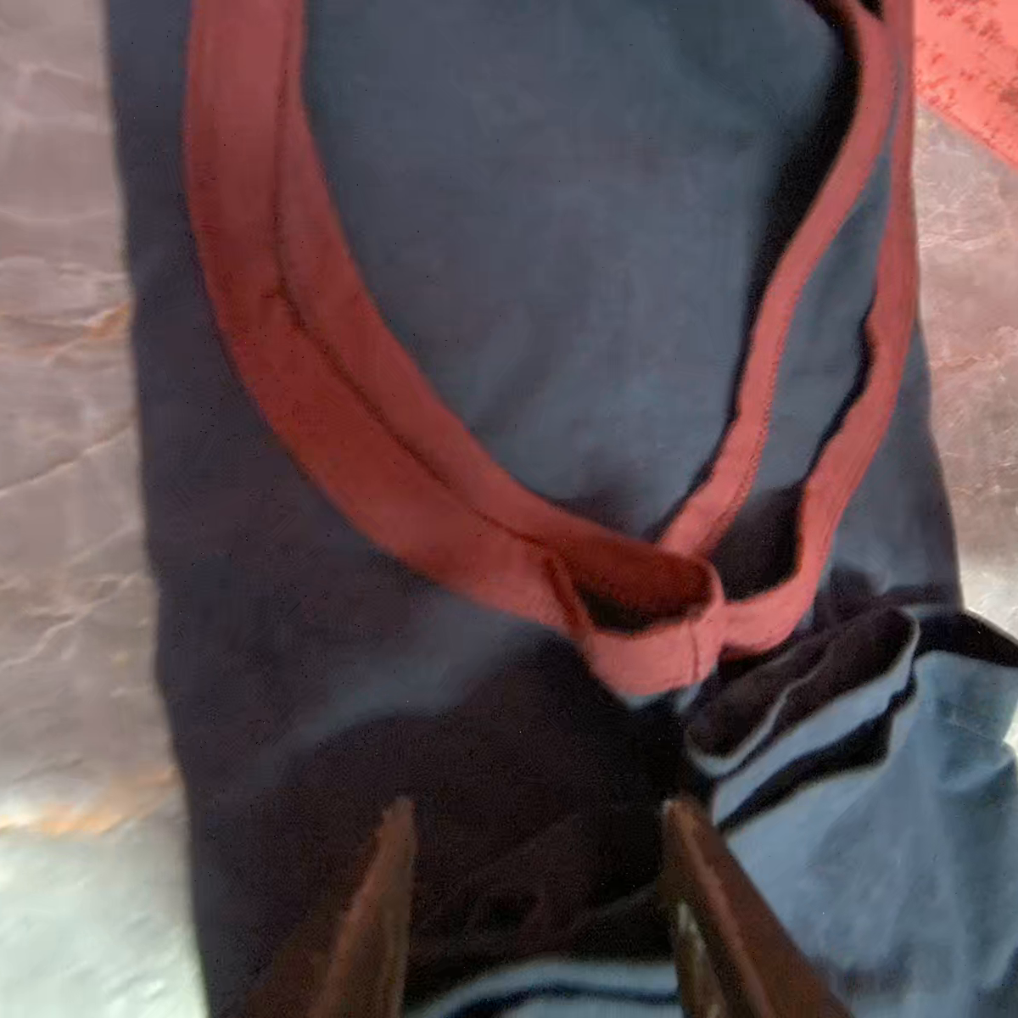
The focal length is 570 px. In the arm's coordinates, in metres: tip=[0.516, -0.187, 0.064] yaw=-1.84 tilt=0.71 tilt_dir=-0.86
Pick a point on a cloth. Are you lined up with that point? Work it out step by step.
Cloth: pixel (575, 157)
Where the gripper would land if lowered vertically: (447, 753)
Offset right in the image ~ 0.033 m
Offset up in the image ~ 0.149 m
Image right, in the arm's axes = (cos(yaw), sin(yaw)) = (cos(-1.84), sin(-1.84)) = (-0.266, -0.964)
Image up, in the arm's axes = (-sin(yaw), cos(yaw)) = (0.964, -0.266)
Move = offset right * image right + offset up * image up = 0.033 * (-0.266, -0.964) + 0.149 * (0.964, -0.266) = (0.135, -0.071) m
New position = tip + move = (0.516, -0.187) + (0.135, -0.071) = (0.651, -0.258) m
Length of the move = sqrt(0.135**2 + (-0.071)**2) = 0.153 m
Lined up (within 0.02 m)? 0.153 >= 0.02, so no
